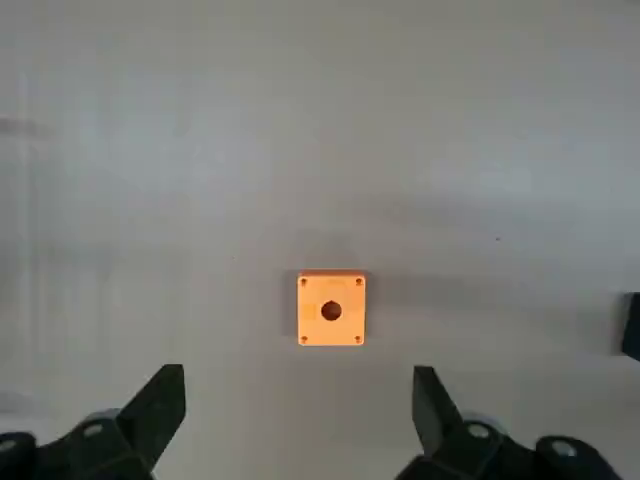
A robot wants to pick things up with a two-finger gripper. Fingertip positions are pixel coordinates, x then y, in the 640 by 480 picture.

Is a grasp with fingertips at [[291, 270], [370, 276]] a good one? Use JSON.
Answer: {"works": true}

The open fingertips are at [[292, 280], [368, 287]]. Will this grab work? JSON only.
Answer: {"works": true}

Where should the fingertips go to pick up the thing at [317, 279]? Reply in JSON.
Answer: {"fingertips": [[290, 304], [370, 303]]}

